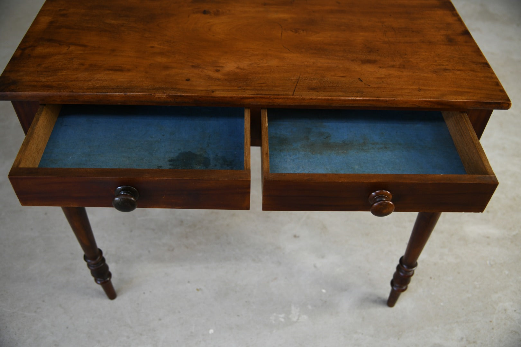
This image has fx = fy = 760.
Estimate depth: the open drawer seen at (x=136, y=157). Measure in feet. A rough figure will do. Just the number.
4
